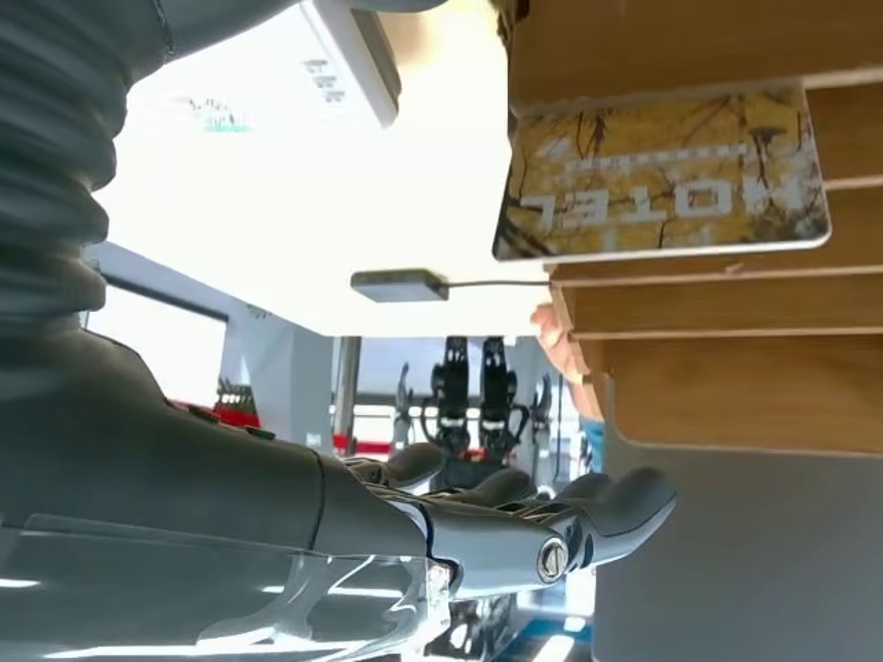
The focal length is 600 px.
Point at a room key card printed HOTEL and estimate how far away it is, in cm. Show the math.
Position in the image: (661, 178)
Opposite edges: (506, 190), (818, 166)
Size in the image = √((818 - 506)² + (190 - 166)²) = 313 px
True size ≈ 5.7 cm
Depth = focal length × true size / size in the image = 600 × 5.7 / 313 = 10.9 cm
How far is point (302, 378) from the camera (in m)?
1.548
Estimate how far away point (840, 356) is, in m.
0.214
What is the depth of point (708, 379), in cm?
22.6
